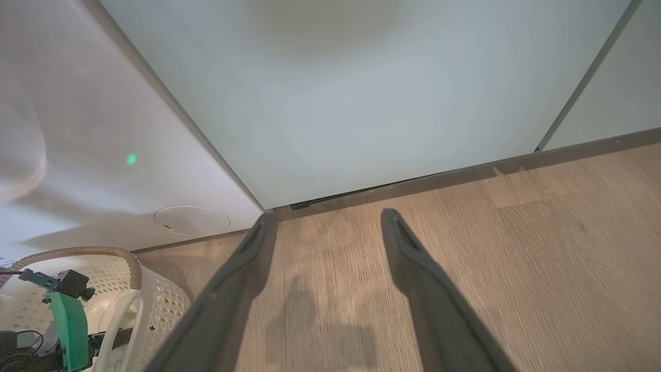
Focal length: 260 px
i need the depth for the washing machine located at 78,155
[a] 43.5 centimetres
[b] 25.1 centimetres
b
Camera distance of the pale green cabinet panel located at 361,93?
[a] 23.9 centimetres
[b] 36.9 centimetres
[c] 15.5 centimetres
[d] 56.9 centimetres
a
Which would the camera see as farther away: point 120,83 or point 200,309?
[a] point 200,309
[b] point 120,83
b
